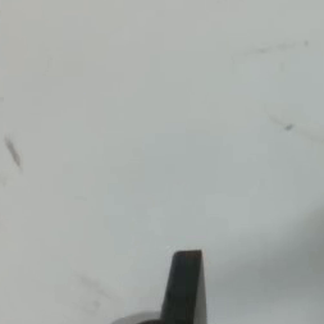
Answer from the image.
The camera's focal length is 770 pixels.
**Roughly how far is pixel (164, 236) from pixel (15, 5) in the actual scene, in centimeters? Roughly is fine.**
26 cm

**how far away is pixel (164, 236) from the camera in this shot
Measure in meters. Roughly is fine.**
0.37 m

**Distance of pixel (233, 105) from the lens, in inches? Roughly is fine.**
16 in

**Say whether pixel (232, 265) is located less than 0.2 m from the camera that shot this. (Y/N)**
N

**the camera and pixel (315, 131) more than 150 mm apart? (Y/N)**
Y

